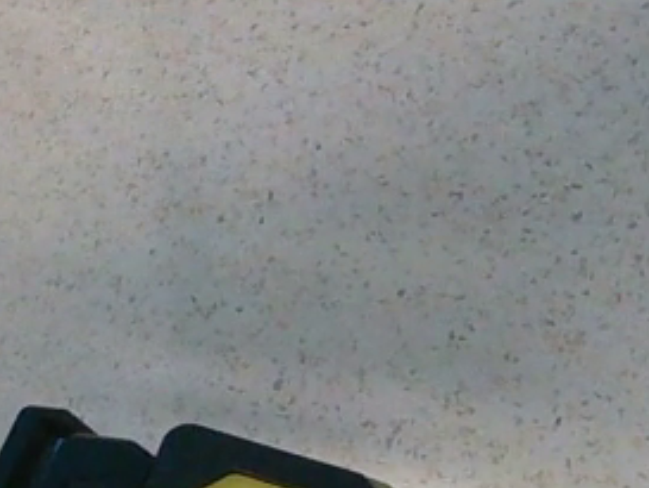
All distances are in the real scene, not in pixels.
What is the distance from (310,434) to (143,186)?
155 millimetres

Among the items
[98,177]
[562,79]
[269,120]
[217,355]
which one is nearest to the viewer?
[562,79]

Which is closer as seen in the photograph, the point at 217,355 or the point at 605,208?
the point at 605,208

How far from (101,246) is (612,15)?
0.832 feet

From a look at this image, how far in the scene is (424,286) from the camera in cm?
36.4

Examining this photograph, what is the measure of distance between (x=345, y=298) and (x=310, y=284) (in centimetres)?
1.9

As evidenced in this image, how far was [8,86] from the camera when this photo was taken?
52.4 centimetres

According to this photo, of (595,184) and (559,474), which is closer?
(559,474)

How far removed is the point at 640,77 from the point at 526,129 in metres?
0.045

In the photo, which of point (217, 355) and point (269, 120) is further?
point (269, 120)

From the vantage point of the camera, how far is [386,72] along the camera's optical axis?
402 millimetres

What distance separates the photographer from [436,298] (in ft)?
1.179

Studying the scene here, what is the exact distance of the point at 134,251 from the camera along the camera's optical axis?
1.444ft

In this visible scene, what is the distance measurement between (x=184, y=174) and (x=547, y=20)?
0.586ft

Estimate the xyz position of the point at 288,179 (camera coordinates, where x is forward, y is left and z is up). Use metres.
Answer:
(0.410, 0.016, 0.028)

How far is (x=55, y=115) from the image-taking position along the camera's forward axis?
0.497 metres

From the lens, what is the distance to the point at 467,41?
0.388m

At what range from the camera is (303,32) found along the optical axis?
433mm

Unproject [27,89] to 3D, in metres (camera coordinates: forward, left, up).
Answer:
(0.516, 0.169, 0.088)

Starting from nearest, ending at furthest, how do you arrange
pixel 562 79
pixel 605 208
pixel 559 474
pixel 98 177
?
pixel 559 474 → pixel 605 208 → pixel 562 79 → pixel 98 177

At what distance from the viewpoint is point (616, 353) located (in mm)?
322

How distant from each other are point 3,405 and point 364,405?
0.194 meters

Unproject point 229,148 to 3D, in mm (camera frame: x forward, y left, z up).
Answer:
(432, 45, 44)
